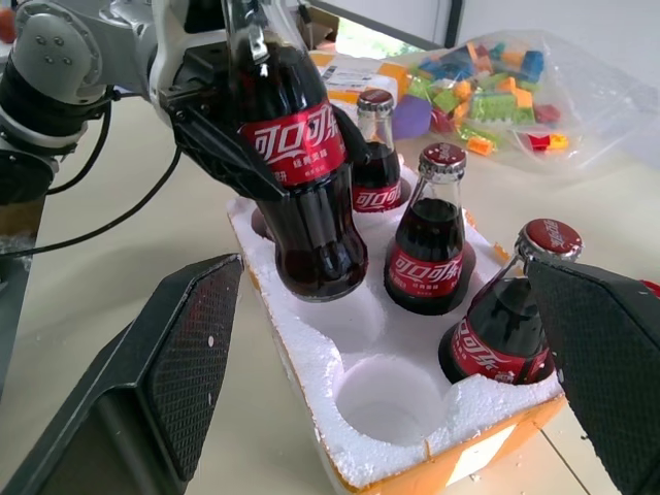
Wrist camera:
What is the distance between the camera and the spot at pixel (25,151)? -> 11 inches
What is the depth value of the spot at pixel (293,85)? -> 7 inches
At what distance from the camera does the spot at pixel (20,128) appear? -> 10 inches
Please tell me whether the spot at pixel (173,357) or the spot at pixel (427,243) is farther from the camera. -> the spot at pixel (427,243)
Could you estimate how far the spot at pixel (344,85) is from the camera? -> 21 inches
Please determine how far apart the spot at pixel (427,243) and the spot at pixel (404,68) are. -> 16 inches
